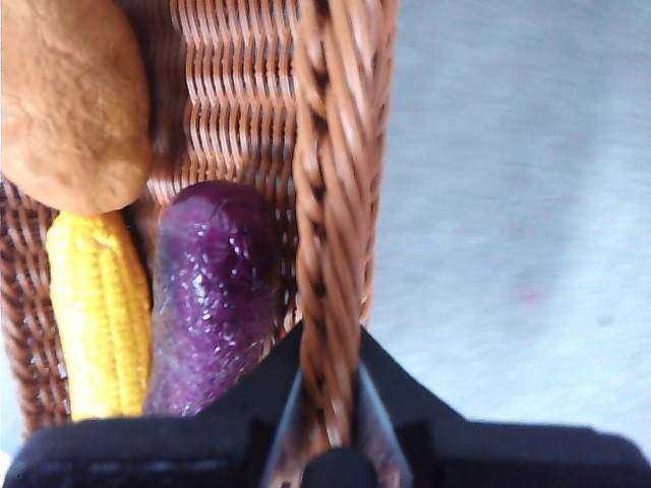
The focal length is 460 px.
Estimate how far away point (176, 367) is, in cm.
15.2
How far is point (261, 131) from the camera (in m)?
0.178
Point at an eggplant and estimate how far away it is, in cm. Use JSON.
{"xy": [213, 295], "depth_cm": 13.9}
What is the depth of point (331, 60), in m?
0.088
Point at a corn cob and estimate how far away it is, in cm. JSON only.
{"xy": [97, 315], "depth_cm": 19.5}
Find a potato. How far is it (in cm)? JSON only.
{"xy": [65, 102], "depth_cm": 16.4}
